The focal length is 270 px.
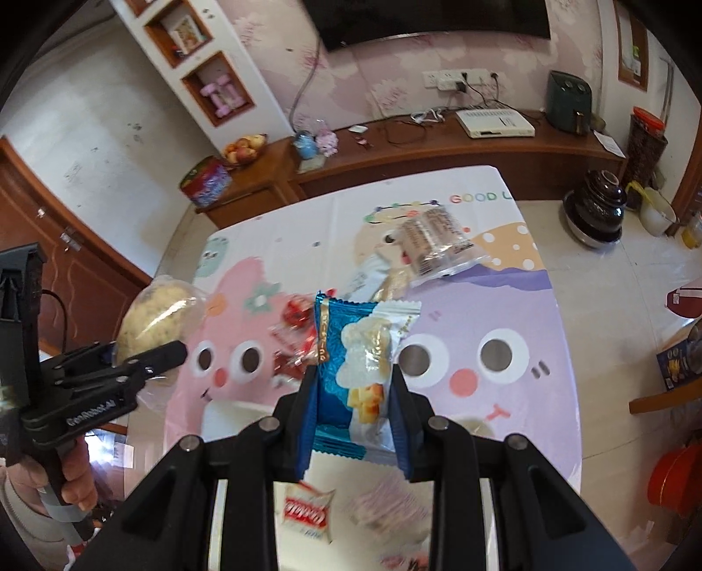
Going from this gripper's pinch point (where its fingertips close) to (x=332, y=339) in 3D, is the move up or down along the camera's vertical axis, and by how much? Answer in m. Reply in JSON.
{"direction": "up", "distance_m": 0.021}

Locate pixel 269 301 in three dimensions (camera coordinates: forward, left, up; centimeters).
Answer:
(42.8, 13.7, 0.2)

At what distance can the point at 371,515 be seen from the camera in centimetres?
21.7

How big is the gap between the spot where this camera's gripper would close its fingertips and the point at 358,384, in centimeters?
2.6

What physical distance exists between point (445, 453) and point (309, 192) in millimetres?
1316

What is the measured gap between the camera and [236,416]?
286 mm

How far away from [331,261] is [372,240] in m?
0.072

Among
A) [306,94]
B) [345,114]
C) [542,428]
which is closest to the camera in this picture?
[542,428]

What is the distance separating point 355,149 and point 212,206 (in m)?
0.731

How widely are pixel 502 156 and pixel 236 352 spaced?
1.189m

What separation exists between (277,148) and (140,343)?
1.293 meters

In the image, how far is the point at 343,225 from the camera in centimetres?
45.1

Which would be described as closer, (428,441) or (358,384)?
(428,441)

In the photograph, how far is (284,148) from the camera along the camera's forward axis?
44.02 inches

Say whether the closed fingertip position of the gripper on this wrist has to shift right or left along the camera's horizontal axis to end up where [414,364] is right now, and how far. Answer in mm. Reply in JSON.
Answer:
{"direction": "right", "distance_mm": 73}

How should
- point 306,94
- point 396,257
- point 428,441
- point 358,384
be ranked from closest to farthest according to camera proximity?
point 428,441 < point 358,384 < point 396,257 < point 306,94

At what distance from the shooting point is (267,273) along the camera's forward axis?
0.460 metres

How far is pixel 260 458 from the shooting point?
0.196 feet

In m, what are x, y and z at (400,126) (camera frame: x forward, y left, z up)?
(1.093, -0.238, 0.859)

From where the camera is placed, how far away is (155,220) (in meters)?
1.787

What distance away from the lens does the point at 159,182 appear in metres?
1.771

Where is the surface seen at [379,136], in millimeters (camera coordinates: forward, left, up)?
(1097, -129, 785)

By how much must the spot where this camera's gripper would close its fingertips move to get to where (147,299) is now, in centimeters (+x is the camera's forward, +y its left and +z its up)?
(2.7, 15.2, 3.9)

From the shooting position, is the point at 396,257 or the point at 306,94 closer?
the point at 396,257

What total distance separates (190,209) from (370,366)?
2721mm

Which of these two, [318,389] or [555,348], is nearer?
[318,389]

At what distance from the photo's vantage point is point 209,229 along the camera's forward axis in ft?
6.246
